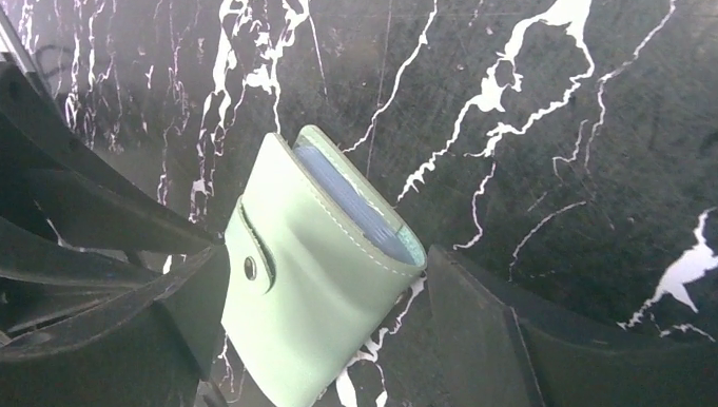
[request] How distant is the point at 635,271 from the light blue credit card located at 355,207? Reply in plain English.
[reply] The straight-line distance between the light blue credit card located at 355,207 and the point at 635,271 is 3.4 inches.
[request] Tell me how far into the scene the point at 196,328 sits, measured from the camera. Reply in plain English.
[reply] The point at 196,328 sits 4.5 inches from the camera.
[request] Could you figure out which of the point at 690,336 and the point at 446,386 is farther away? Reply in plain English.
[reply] Between the point at 446,386 and the point at 690,336, the one that lies farther from the camera is the point at 446,386.
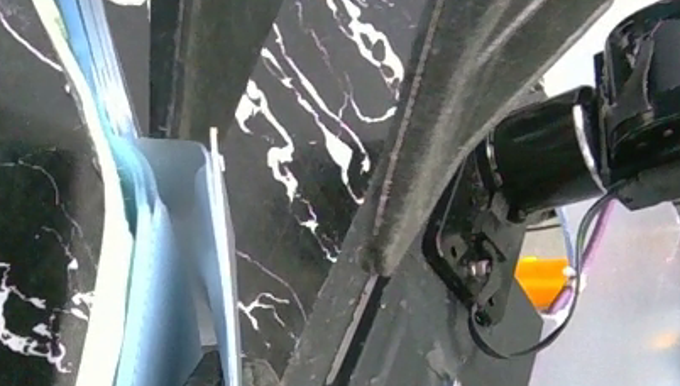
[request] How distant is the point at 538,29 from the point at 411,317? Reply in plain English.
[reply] The straight-line distance between the point at 411,317 and the point at 538,29 is 9.3 inches.
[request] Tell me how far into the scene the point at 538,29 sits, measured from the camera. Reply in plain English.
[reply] The point at 538,29 sits 5.9 inches from the camera.
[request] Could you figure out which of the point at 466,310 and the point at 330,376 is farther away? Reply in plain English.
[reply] Between the point at 330,376 and the point at 466,310, the one that lies farther from the camera is the point at 466,310.
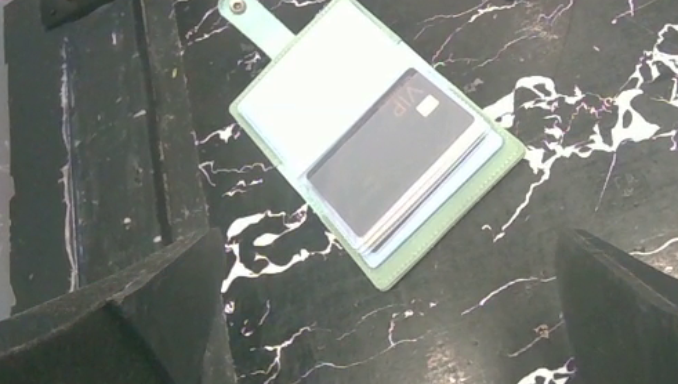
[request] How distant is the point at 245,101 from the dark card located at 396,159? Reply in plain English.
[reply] The straight-line distance between the dark card located at 396,159 and the point at 245,101 is 4.4 inches.
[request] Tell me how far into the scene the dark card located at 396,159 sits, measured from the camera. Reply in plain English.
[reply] The dark card located at 396,159 sits 12.4 inches from the camera.
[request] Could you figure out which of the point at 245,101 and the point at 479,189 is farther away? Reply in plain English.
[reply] Between the point at 479,189 and the point at 245,101, the one that lies farther from the camera is the point at 245,101.
